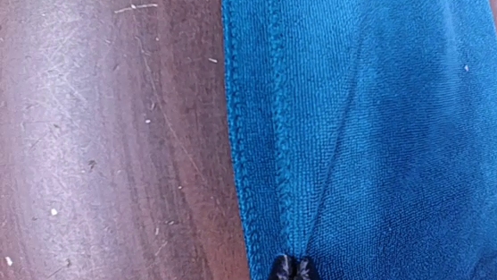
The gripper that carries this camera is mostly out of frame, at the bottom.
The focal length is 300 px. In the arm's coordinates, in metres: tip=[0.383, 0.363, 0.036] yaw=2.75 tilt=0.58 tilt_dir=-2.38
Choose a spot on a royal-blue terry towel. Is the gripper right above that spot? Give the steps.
Royal-blue terry towel: pixel (375, 99)
Spot straight below the gripper: (282, 250)
Error right in the picture ≈ 0.041 m
Error up in the picture ≈ 0.061 m
Picture right, in the arm's axes = (cos(yaw), sin(yaw)) = (cos(2.75), sin(2.75)) = (-0.924, 0.382)
Picture up, in the arm's axes = (-sin(yaw), cos(yaw)) = (-0.382, -0.924)
Move = error right * picture right + error up * picture up = 0.041 * (-0.924, 0.382) + 0.061 * (-0.382, -0.924) = (-0.061, -0.041) m
Target = tip + move = (0.383, 0.363) + (-0.061, -0.041) = (0.322, 0.322) m
Length of the move = sqrt((-0.061)^2 + (-0.041)^2) = 0.073 m
Lined up (within 0.02 m)? 0.073 >= 0.02, so no
